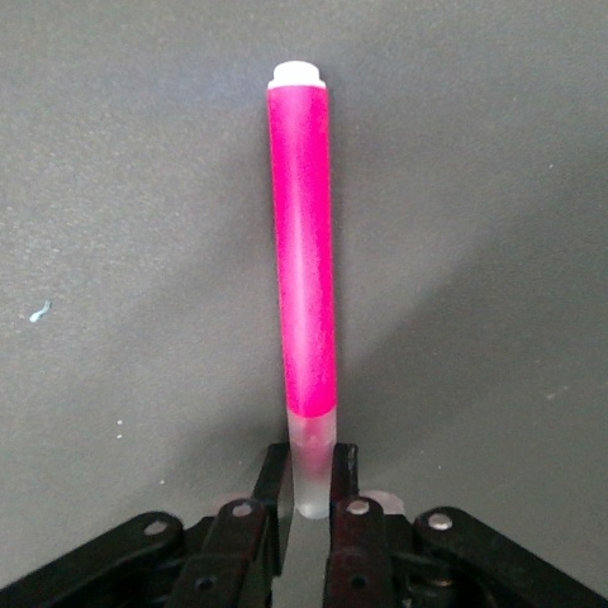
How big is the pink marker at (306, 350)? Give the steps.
Physical size ≈ 13.6 cm
Endpoints: (296, 61), (313, 516)
Size in the image = √((313 - 296)² + (516 - 61)²) = 455 px
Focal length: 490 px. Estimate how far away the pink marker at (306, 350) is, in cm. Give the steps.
Distance = focal length × physical size / size in the image = 490 × 13.6 / 455 = 14.6 cm
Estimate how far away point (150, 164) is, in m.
0.14
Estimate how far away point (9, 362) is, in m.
0.15
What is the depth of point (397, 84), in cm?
13.9
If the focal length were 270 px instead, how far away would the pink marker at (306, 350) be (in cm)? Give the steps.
Distance = focal length × physical size / size in the image = 270 × 13.6 / 455 = 8.1 cm
